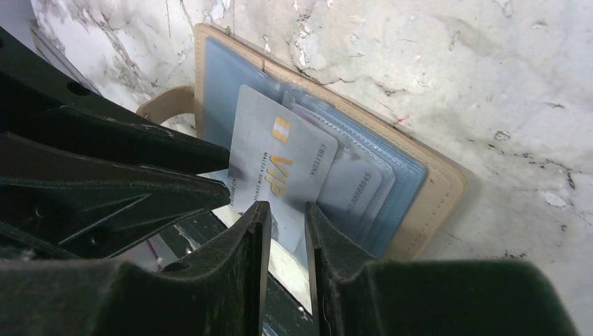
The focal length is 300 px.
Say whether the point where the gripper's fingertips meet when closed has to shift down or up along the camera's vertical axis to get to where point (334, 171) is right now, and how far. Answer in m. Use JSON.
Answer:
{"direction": "up", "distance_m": 0.018}

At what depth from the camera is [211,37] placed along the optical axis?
0.541 feet

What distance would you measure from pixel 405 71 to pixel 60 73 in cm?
15.2

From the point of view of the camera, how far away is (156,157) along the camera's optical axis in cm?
16.1

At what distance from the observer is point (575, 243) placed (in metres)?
0.088

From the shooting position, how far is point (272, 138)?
0.484ft

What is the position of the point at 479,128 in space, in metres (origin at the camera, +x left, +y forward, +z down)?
(-0.057, 0.095, -0.013)

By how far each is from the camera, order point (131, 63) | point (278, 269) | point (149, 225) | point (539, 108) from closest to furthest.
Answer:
point (539, 108)
point (149, 225)
point (278, 269)
point (131, 63)

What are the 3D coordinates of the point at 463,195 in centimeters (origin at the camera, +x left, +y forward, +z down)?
(-5.8, 10.5, 0.9)

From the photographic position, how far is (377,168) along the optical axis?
0.117 meters

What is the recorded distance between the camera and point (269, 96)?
0.145m

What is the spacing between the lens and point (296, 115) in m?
0.135

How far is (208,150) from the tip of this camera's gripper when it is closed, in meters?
0.054

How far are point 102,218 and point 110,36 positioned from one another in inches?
8.31

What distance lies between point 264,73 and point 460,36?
8.6 centimetres

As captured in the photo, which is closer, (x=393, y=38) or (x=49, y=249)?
(x=393, y=38)

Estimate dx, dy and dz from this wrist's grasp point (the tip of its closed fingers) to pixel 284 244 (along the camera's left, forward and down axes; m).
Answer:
(0.003, 0.031, 0.026)

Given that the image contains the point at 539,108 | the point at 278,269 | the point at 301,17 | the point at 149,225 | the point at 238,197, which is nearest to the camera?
the point at 539,108

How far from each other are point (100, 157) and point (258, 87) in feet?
0.298

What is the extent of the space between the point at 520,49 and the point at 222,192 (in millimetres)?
128

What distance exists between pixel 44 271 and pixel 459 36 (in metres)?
0.108

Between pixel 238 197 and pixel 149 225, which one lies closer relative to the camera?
pixel 149 225

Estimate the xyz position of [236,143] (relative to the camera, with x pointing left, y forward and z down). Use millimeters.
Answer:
(34, 164, -14)

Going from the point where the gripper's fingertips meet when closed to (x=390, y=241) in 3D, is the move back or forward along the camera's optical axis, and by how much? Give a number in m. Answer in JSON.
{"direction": "back", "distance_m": 0.024}

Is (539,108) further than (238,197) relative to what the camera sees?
No

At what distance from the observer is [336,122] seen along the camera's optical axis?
0.125 m

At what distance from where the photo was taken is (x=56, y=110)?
5.30 inches
